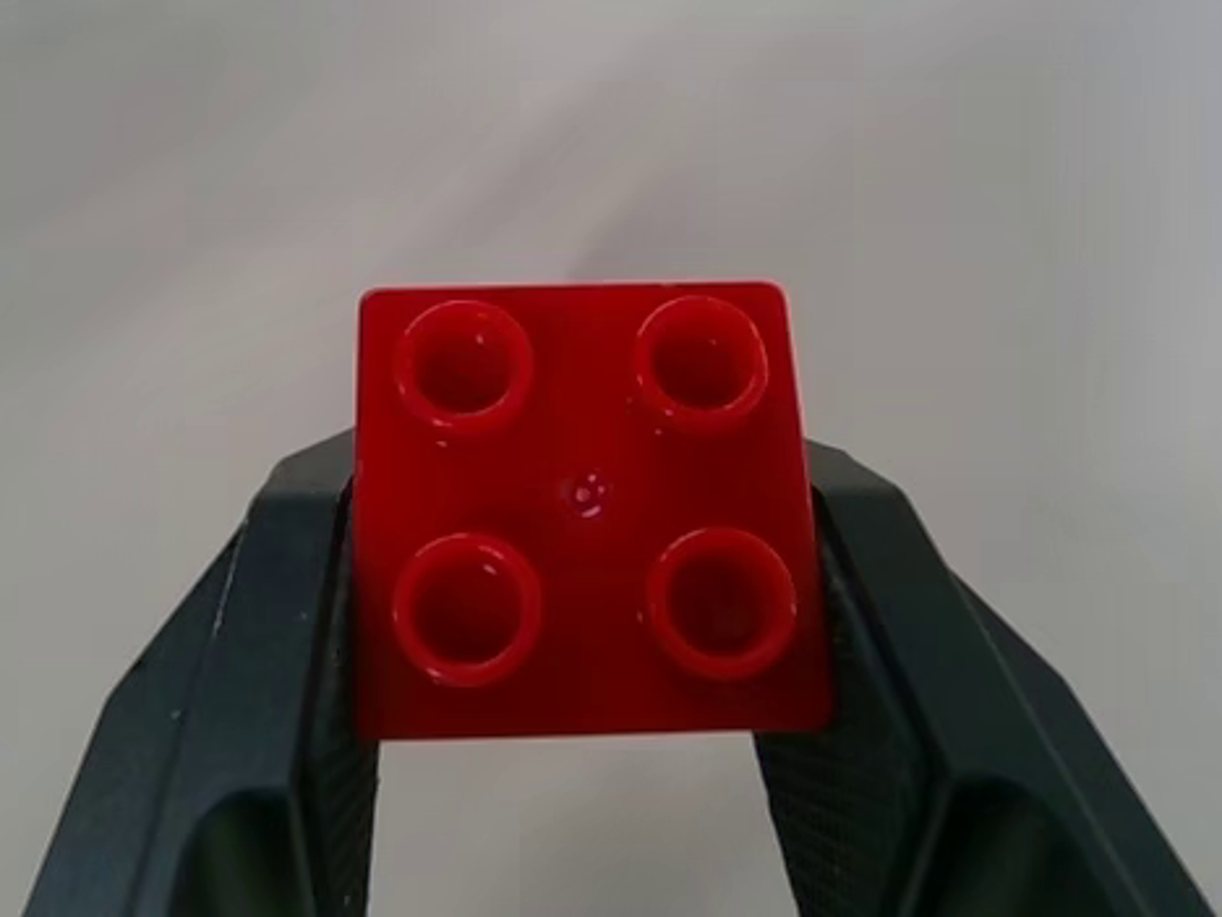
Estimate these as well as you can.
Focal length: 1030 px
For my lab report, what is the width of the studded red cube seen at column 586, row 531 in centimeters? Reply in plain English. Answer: Looks like 3.2 centimetres.
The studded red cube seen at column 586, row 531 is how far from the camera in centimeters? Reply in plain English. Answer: About 7.2 centimetres from the camera.
